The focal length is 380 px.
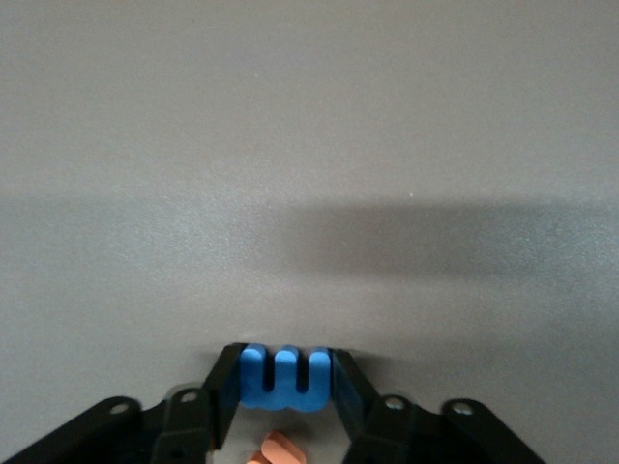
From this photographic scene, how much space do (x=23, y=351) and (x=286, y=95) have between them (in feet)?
0.540

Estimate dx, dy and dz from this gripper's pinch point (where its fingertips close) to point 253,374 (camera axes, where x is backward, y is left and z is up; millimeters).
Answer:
(15, 13, 7)

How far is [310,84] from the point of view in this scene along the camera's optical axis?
0.158m

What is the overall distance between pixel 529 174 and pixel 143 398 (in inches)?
7.40

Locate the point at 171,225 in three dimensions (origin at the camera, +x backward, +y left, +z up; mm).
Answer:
(-163, 61, 5)

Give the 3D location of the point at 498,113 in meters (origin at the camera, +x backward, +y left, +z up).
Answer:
(-0.151, -0.076, 0.050)

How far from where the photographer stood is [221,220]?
0.161 meters

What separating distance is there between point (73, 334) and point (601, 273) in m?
0.223

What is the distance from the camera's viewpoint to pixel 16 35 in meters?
0.171

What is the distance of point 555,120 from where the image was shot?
149 millimetres

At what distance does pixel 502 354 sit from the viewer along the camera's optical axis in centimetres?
14.9

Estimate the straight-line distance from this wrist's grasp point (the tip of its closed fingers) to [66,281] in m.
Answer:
0.109

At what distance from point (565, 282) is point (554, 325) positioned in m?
0.017

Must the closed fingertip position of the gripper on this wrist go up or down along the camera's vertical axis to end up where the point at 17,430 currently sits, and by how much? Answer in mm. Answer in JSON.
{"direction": "down", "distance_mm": 25}

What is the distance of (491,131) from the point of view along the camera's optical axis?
15.1 cm

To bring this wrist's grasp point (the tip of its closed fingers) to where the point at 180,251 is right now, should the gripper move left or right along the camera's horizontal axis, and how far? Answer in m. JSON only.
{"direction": "left", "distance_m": 0.047}

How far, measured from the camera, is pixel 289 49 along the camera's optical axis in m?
0.159

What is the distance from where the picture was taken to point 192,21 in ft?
0.535

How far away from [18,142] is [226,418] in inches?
6.10

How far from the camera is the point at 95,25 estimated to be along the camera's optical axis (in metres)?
0.168

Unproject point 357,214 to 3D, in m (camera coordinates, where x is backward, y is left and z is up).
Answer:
(-0.155, -0.019, 0.009)

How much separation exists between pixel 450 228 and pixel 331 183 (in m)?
0.052
